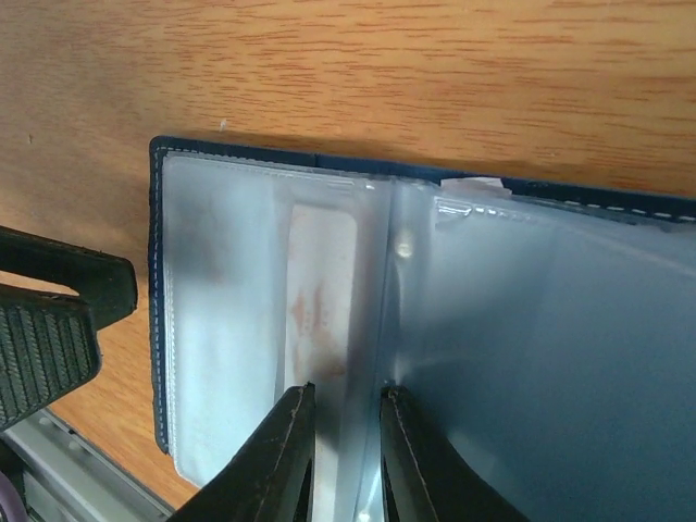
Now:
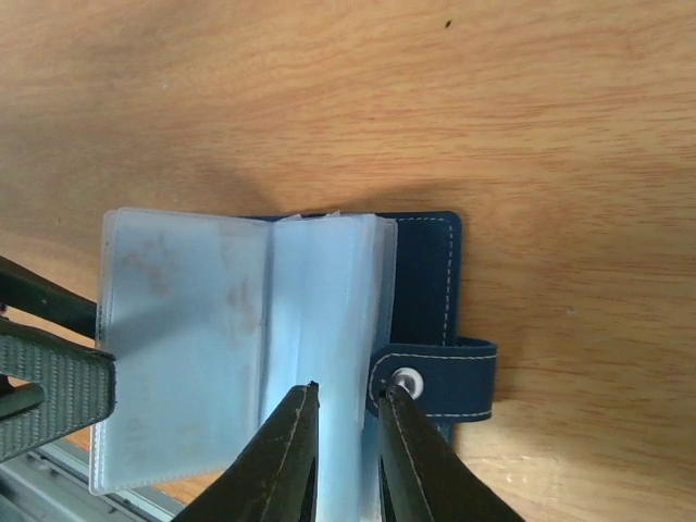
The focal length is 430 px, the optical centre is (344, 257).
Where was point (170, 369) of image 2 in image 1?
out of view
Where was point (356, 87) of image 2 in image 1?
out of view
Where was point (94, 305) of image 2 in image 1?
moved
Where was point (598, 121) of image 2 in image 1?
out of view
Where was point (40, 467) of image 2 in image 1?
[67, 440]
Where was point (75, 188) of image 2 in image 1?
[46, 86]
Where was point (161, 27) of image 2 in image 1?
out of view
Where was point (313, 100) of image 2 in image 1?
out of view
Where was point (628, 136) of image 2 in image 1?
out of view
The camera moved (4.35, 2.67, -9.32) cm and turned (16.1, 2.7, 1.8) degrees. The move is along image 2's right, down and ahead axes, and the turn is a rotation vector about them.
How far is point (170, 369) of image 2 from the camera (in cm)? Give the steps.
Same point in image 1: out of view, so can't triangulate
Depth ≈ 14.0 cm
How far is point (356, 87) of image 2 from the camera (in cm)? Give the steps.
Same point in image 1: out of view, so can't triangulate
Depth ≈ 16.4 cm
